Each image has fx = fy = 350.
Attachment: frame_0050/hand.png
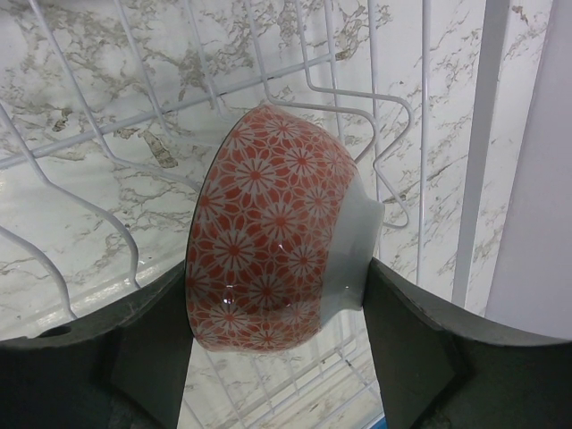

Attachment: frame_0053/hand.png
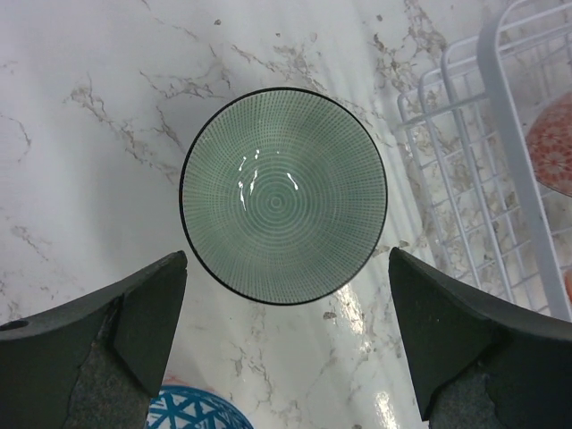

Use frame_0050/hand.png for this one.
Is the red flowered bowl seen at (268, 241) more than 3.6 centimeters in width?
Yes
